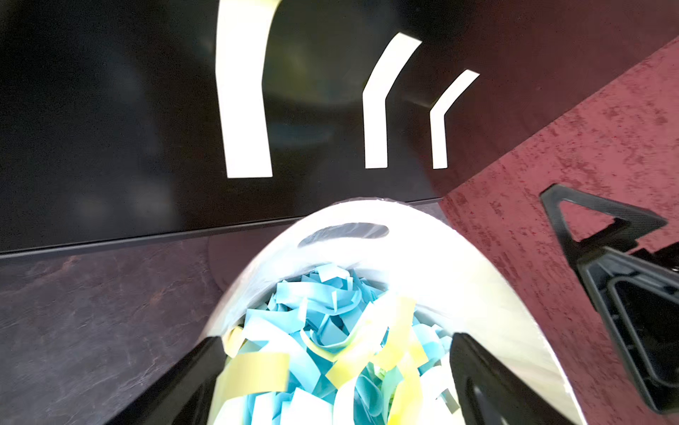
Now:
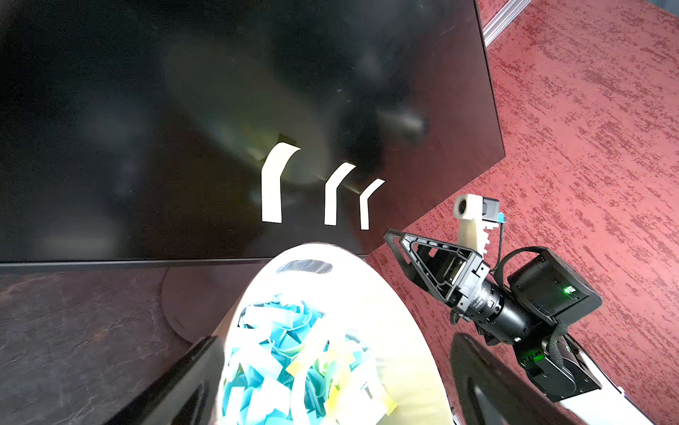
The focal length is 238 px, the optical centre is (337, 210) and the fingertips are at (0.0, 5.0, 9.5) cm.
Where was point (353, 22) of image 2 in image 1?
out of view
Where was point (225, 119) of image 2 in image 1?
out of view
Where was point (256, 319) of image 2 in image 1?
[292, 298]
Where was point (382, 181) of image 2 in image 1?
[474, 75]
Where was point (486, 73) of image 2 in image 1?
out of view
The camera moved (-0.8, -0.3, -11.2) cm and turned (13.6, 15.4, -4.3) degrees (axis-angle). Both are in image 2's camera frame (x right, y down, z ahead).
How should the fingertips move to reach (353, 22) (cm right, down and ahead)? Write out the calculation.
Same point in image 1: out of view, so can't triangulate
Depth by eye ~ 14.4 cm
Right of the camera ~ 1.0 cm
Down from the camera ~ -10.7 cm
From the fingertips = (right, down, depth) - fingertips = (1.0, -10.7, 14.4) - (0.0, 5.0, 9.5) = (1.0, -15.7, 4.9) cm
Between the fingers? no
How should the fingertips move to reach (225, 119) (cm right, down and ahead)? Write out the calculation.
Same point in image 1: out of view, so can't triangulate
Depth by eye ~ 15.9 cm
Right of the camera ~ -7.5 cm
Down from the camera ~ -5.7 cm
From the fingertips = (right, down, depth) - fingertips = (-7.5, -5.7, 15.9) - (0.0, 5.0, 9.5) = (-7.5, -10.7, 6.4) cm
Between the fingers? no
